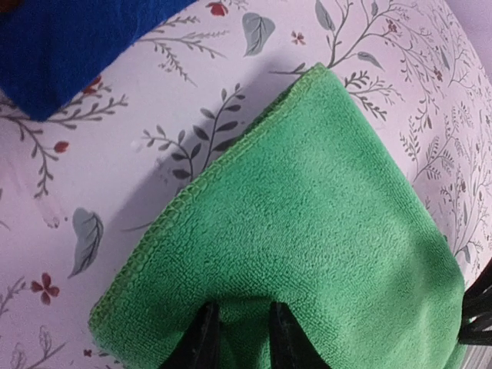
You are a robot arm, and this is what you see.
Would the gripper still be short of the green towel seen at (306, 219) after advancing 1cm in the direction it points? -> yes
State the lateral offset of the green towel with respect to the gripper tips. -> right: 2.5cm
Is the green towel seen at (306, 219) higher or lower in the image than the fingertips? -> higher
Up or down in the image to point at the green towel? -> up
